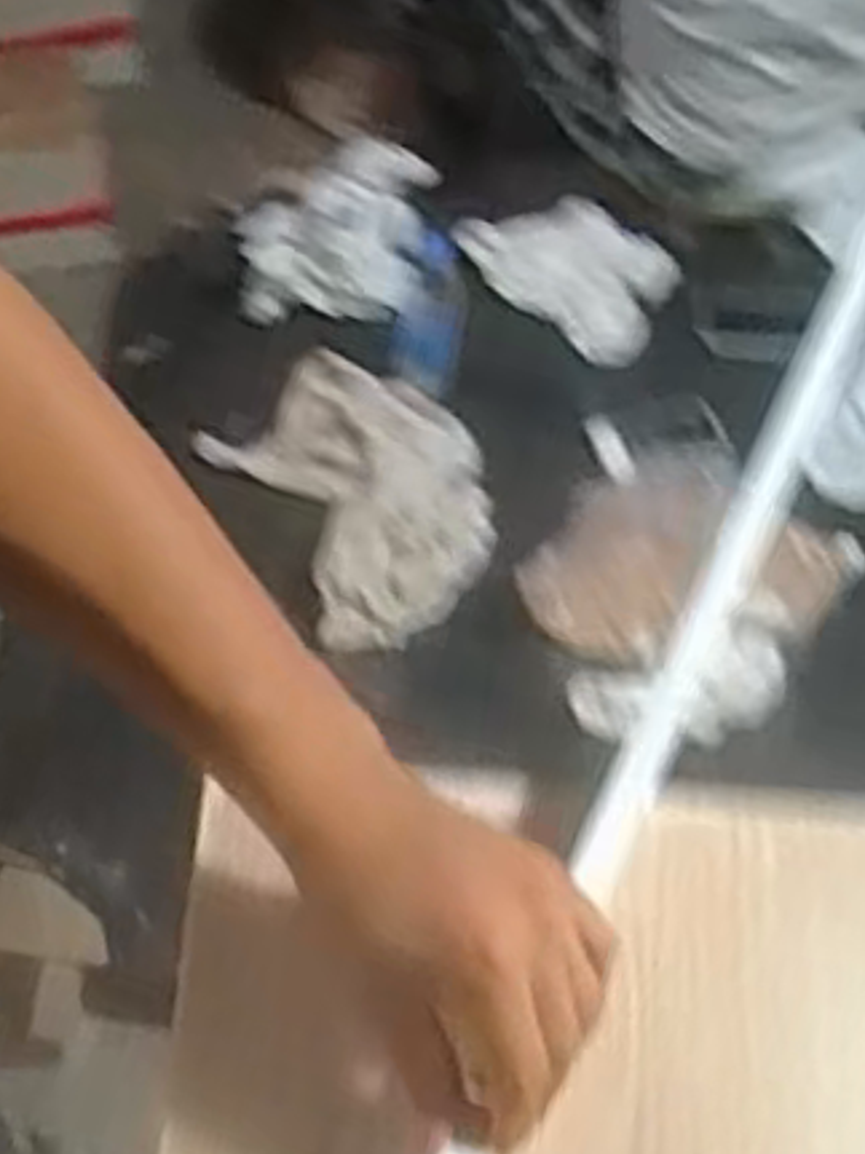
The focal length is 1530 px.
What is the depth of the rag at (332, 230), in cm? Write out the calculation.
Edges: (231, 229), (420, 227)
True size ≈ 23.5 cm
Size in the image = √((420 − 231)² + (229 − 227)²) = 189 px
Distance = focal length × true size ÷ size in the image = 1530 × 23.5 ÷ 189 = 190.2 cm
